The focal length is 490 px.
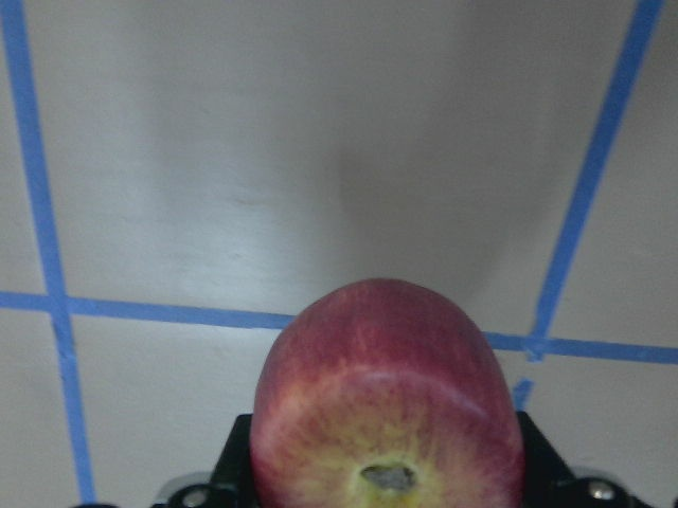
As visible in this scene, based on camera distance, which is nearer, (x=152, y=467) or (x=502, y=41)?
(x=502, y=41)

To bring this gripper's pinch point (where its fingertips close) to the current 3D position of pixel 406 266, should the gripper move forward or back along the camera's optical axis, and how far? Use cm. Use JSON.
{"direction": "forward", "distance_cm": 7.1}

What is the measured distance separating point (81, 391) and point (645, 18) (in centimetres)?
31.6

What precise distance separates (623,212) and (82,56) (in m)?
0.24

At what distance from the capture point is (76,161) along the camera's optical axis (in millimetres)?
213

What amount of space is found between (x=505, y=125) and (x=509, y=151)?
11 mm

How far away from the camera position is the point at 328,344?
0.381ft

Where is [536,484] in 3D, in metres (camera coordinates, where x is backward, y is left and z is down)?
(-0.119, -0.047, 0.056)

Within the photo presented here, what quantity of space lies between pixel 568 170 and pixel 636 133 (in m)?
0.03

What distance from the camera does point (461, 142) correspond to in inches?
8.12

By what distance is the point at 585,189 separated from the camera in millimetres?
214

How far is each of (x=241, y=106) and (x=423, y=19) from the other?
0.260ft

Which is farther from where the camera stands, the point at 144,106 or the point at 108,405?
the point at 108,405

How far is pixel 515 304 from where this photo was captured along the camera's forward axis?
0.24 metres

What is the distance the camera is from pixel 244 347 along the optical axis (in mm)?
253

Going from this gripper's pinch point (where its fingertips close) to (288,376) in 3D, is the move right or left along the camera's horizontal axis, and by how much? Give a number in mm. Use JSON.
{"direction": "left", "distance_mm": 25}

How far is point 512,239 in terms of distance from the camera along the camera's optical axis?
0.22 metres

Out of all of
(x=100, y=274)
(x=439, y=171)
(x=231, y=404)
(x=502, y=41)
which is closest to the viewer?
(x=502, y=41)

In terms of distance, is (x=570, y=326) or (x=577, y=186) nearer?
(x=577, y=186)

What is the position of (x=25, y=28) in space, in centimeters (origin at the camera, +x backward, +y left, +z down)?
(-19.0, 12.3, -8.9)

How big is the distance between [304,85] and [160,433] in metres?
0.21

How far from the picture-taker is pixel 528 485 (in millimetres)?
126

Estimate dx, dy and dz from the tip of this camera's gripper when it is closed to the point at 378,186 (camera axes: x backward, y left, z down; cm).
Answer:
(-5.5, -0.4, -8.8)

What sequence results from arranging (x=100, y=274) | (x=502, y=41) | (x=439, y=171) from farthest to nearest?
(x=100, y=274) → (x=439, y=171) → (x=502, y=41)

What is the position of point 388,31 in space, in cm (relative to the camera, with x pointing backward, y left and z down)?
(-18.9, -1.8, -8.6)

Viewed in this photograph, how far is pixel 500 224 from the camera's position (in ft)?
0.73

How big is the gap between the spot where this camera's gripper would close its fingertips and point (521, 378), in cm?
12.7
